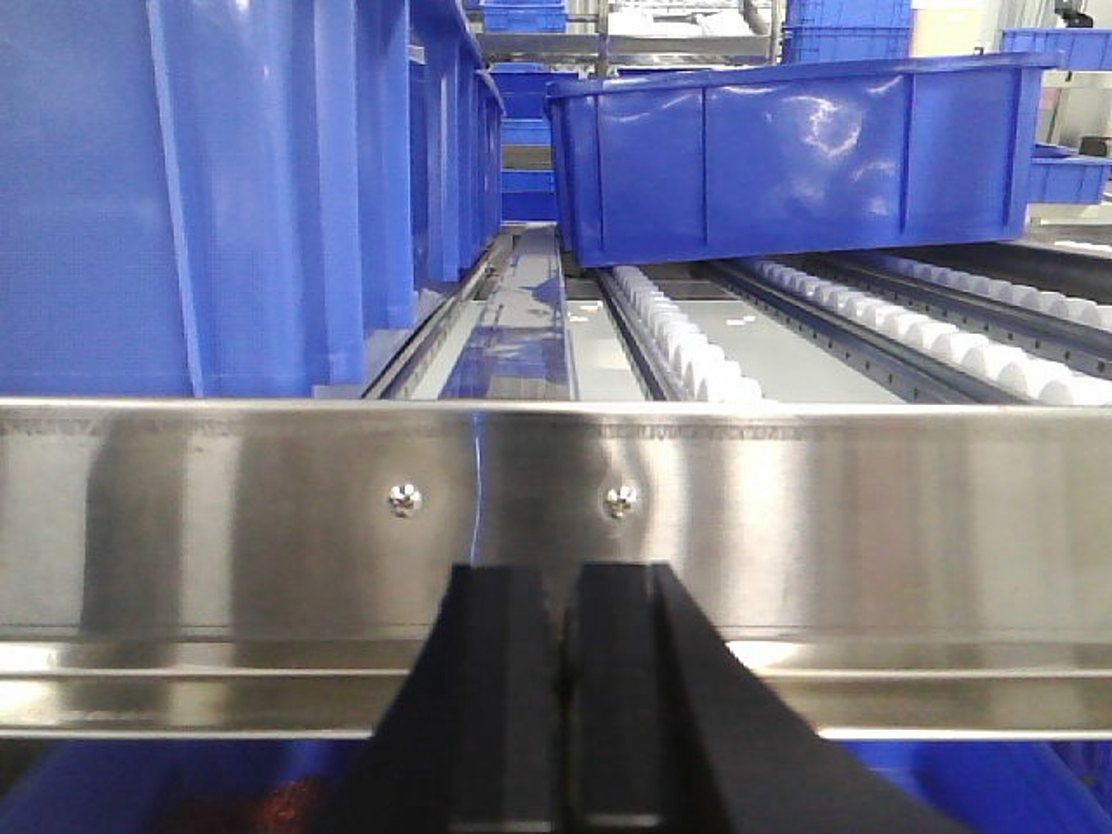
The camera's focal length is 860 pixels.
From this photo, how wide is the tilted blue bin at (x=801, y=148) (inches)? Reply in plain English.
In reality, the tilted blue bin at (x=801, y=148) is 6.7 in wide.
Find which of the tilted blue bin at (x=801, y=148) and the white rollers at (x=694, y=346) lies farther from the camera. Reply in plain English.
Of the tilted blue bin at (x=801, y=148) and the white rollers at (x=694, y=346), the more remote from the camera is the tilted blue bin.
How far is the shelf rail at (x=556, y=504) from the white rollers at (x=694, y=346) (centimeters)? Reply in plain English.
The Euclidean distance from the shelf rail at (x=556, y=504) to the white rollers at (x=694, y=346) measures 22.9 cm.
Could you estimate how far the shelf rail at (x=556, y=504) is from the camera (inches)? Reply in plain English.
From where the picture was taken, the shelf rail at (x=556, y=504) is about 9.1 in away.
